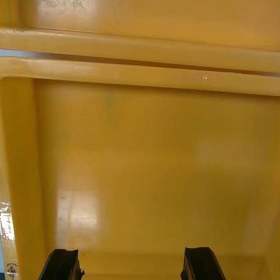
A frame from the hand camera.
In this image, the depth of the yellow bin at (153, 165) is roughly 288 mm.
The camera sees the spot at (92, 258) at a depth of 331 mm.
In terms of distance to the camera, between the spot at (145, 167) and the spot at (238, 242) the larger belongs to the spot at (238, 242).
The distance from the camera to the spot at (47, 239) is 317 mm.
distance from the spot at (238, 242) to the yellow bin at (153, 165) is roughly 167 mm
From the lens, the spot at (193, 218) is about 317 mm away.
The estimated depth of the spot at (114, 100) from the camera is 260 mm.
